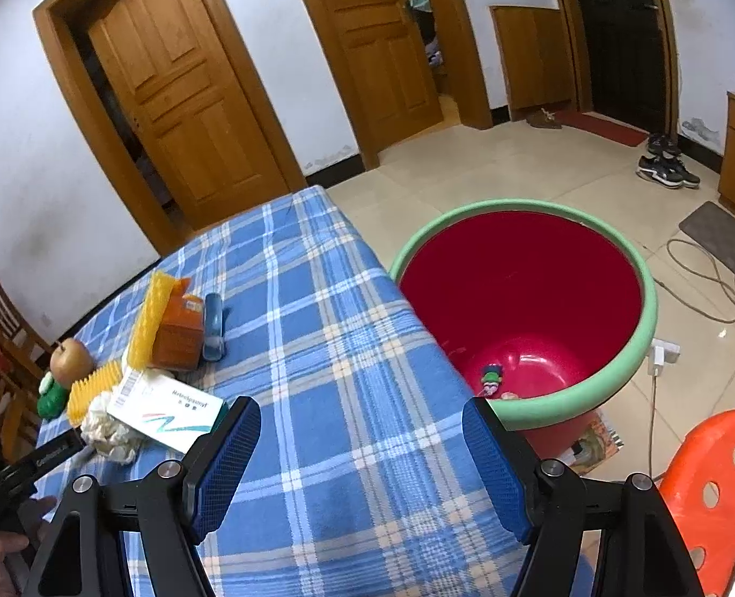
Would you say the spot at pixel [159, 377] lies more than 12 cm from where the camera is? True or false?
True
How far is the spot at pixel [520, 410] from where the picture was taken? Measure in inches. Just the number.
7.1
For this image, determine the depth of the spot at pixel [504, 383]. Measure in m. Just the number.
0.440
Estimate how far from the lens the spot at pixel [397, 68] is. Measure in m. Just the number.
1.878
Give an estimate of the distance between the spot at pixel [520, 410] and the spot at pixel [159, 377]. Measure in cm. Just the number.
25.3
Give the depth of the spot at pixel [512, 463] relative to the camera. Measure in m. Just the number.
0.072
